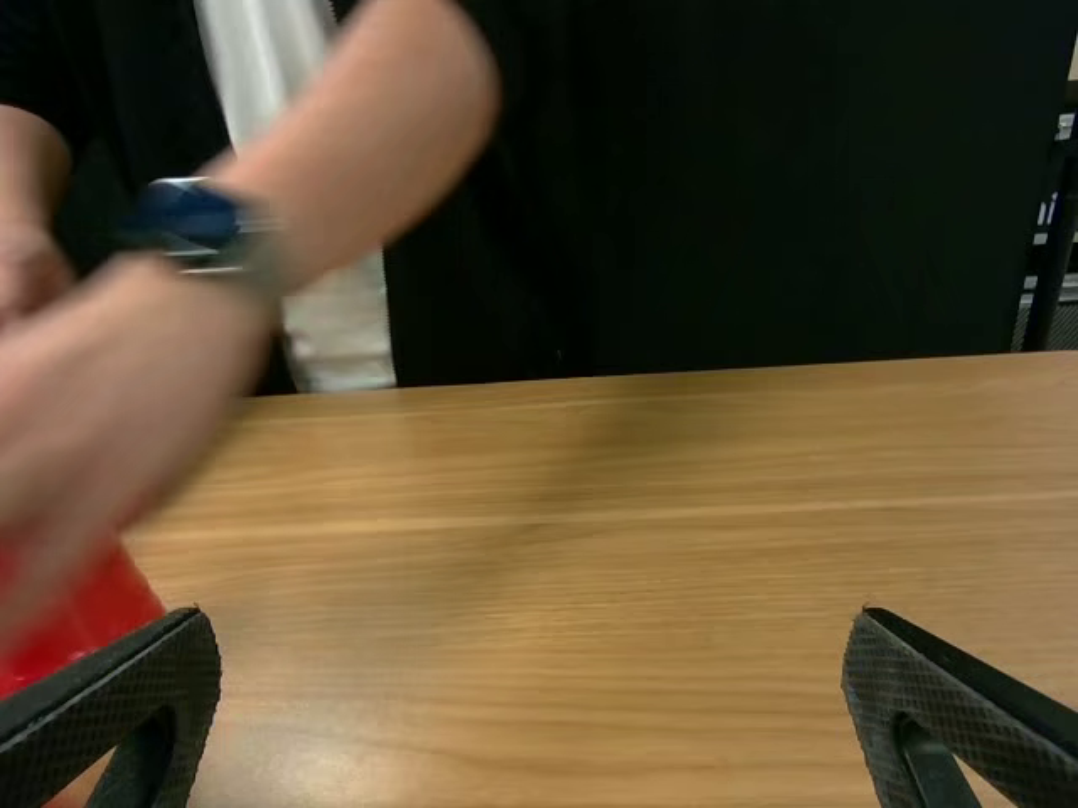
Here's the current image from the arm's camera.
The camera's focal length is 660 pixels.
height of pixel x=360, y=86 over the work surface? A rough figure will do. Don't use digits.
Twenty-six centimetres.

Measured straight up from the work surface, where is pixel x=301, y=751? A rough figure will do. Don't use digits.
Zero centimetres.

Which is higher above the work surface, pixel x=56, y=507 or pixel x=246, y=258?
Pixel x=246, y=258.

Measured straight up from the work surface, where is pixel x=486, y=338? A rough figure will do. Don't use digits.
Three centimetres.

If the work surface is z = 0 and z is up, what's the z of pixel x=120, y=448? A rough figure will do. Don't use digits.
Fourteen centimetres.

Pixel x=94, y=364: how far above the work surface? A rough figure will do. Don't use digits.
Seventeen centimetres.

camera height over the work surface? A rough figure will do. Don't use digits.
Twenty-five centimetres.

